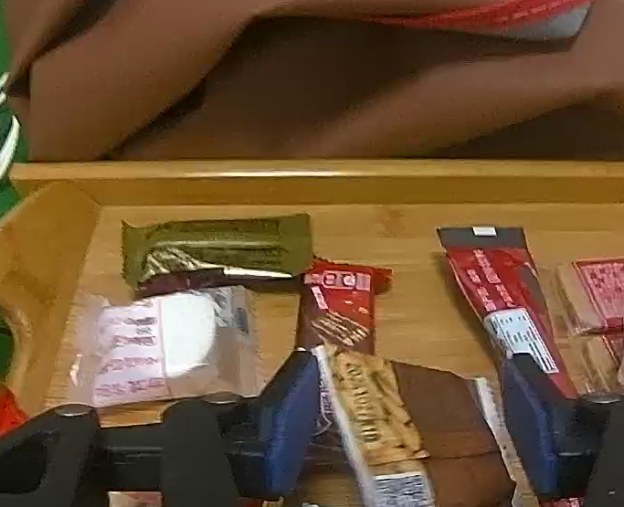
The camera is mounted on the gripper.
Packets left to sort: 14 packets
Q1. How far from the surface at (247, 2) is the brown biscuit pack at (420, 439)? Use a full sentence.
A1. Going straight from the brown biscuit pack at (420, 439) to the surface at (247, 2) covers 6.3 inches.

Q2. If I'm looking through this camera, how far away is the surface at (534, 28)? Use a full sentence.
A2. Seen from the camera, the surface at (534, 28) lies at a depth of 10.0 inches.

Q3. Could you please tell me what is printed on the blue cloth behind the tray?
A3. The cloth behind the tray is actually brown rather than blue, and no clear print can be seen on it.

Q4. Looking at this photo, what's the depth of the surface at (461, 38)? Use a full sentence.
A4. The scene depth at the surface at (461, 38) is 10.5 inches.

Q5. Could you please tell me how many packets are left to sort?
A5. 14 packets

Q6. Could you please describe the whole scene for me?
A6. Several wrapped snack packets in green, red, brown and clear packaging lie on a light wooden tray. A draped cloth fills the background, and two dark gripper fingers with blue parts reach in from the bottom of the view.

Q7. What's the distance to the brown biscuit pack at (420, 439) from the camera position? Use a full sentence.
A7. Along the camera's viewing axis, the brown biscuit pack at (420, 439) is 6.9 inches out.

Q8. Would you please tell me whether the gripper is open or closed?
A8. The gripper is open, with a wide gap between its two fingers.

